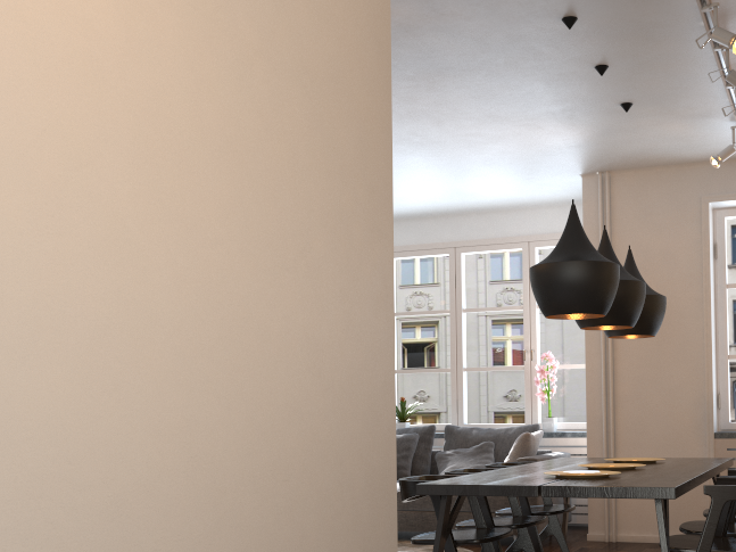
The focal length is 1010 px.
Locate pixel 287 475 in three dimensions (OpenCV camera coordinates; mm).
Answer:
(-172, 421, 2116)

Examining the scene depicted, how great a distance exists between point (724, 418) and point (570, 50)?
3441 mm

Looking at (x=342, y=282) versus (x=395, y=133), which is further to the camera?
(x=395, y=133)

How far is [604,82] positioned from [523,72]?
496mm

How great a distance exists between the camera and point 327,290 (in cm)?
234

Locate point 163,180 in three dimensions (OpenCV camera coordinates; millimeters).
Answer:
(-355, -163, 1813)

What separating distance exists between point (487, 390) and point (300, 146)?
63241 millimetres

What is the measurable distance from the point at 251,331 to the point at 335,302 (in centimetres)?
38

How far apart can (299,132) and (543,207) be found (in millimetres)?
6755

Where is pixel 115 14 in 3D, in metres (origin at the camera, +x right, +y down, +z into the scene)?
(-0.41, -0.42, 1.74)

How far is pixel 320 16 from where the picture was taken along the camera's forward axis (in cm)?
241

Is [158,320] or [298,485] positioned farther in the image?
[298,485]

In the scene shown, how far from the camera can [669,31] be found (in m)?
4.88

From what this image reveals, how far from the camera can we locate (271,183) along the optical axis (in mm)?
2151

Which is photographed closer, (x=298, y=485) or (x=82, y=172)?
(x=82, y=172)

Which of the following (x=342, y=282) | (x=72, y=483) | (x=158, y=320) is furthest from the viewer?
(x=342, y=282)

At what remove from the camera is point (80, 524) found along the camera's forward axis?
5.07 feet

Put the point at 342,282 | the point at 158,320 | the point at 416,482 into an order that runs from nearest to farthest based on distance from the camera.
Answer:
the point at 158,320 → the point at 342,282 → the point at 416,482

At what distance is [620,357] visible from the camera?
24.3 feet

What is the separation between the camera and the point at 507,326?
64604mm

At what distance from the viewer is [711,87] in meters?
5.68

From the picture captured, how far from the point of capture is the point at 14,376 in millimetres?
1457

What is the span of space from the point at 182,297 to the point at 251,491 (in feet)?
1.40
